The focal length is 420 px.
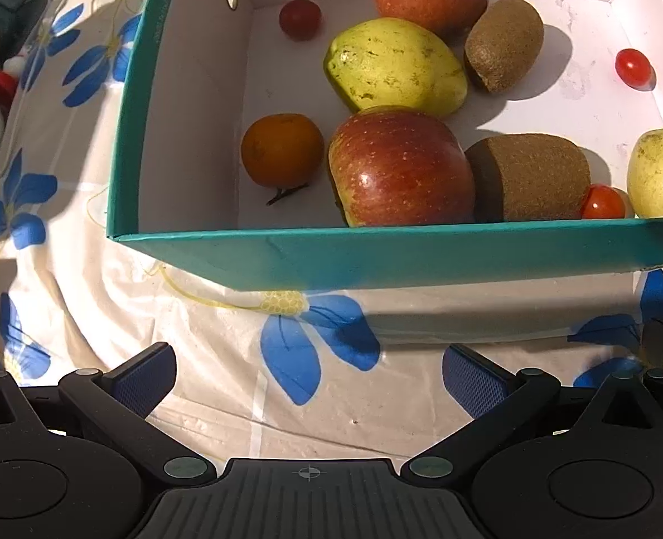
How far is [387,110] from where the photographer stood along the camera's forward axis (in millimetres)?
157

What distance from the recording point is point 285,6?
0.726 feet

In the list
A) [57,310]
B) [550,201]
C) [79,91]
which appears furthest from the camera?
[79,91]

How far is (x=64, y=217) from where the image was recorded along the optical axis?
243mm

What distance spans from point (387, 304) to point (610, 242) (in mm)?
114

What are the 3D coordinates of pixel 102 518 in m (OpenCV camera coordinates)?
(-0.032, 0.036, 0.045)

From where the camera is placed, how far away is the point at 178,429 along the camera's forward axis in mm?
206

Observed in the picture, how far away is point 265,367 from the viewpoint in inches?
8.13

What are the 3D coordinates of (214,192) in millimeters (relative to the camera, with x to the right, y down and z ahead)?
(-55, -36, 189)

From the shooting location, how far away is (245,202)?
21.9 cm

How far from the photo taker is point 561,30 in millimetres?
217

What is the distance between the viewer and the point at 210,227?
18.1cm

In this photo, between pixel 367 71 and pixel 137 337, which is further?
pixel 137 337

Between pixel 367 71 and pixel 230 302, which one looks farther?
pixel 230 302

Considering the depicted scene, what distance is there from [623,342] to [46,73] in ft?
1.553

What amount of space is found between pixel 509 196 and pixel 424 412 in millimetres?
108

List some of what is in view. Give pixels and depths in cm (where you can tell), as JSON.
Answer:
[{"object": "kiwi", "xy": [527, 178], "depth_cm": 16.7}, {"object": "dark cherry tomato", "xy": [300, 19], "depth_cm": 22.3}, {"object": "red apple", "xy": [398, 168], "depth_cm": 14.2}, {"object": "yellow apple", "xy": [392, 63], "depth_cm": 16.7}, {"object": "flowered cloth", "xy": [207, 379], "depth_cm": 20.9}, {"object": "teal box", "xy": [418, 251]}]
